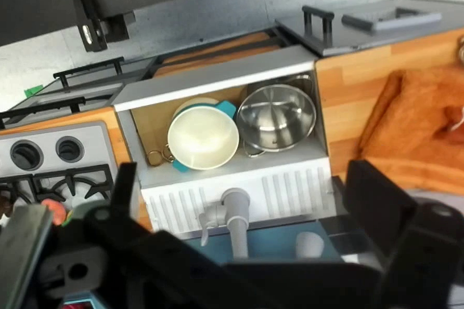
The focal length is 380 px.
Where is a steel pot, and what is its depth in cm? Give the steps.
Pixel: (276, 118)
Endpoints: (270, 84), (283, 150)
Size in pixels = sqrt((283 - 270)^2 + (150 - 84)^2) = 67 px
Physical size: about 11.8 cm
Distance from the camera = focal length * physical size / size in pixels = 380 * 11.8 / 67 = 66.9 cm
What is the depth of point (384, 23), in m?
0.648
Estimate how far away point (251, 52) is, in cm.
86.3
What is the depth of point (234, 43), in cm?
103.0
